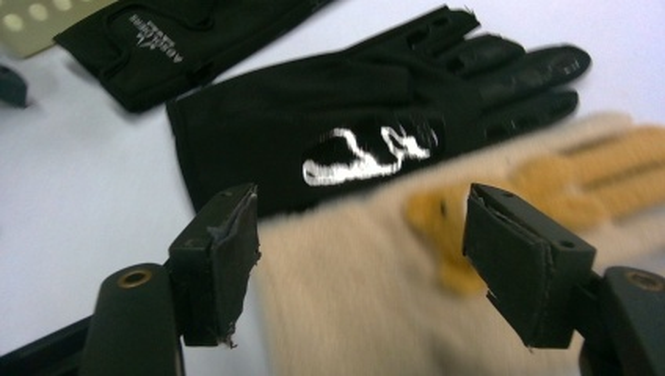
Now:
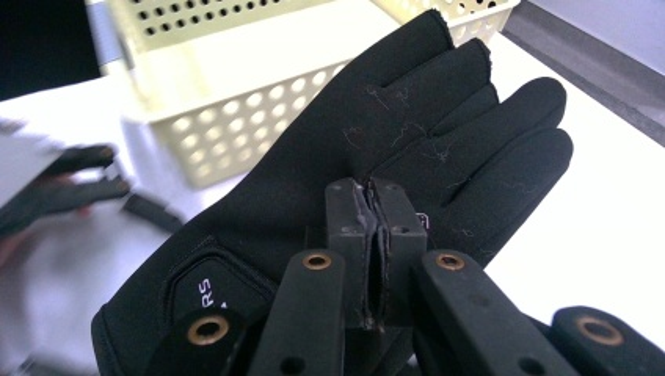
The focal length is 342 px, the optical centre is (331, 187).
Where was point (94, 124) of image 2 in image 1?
out of view
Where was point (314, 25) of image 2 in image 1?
out of view
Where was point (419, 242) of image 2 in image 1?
on the gripper
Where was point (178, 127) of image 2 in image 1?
out of view
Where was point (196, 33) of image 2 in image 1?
out of view
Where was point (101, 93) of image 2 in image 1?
out of view
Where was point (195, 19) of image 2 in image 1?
out of view
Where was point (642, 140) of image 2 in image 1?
out of view
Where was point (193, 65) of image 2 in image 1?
out of view
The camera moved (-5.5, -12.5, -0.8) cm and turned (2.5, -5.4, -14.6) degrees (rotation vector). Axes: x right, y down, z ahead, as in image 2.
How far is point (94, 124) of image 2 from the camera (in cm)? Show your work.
Match in image 1: out of view, so can't triangulate
Depth by eye ≈ 28.5 cm
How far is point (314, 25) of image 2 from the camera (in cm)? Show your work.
Match in image 1: out of view, so can't triangulate
Depth by eye ≈ 37.9 cm
